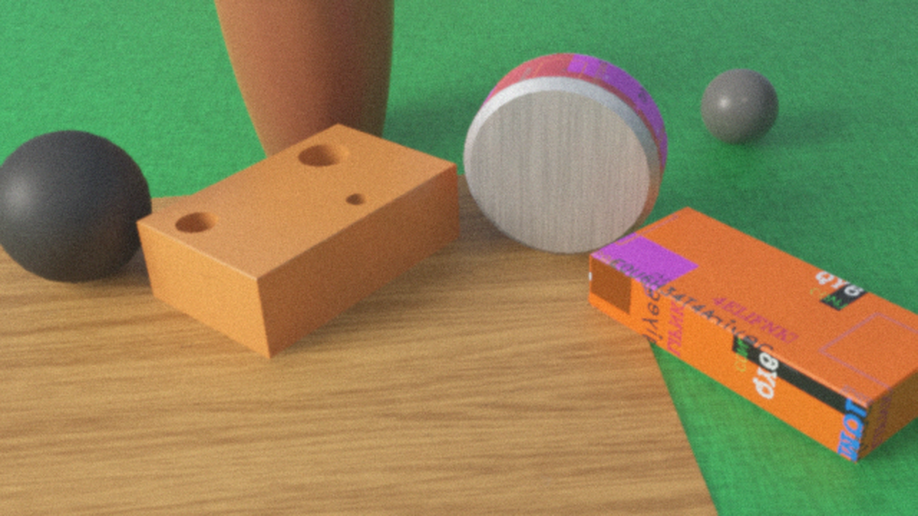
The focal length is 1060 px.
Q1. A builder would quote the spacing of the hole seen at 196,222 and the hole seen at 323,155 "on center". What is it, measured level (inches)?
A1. 3

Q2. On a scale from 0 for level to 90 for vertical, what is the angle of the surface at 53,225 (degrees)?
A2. 76

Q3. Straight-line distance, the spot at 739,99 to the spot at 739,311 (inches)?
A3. 7

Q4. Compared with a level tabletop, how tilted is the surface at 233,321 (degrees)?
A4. 90

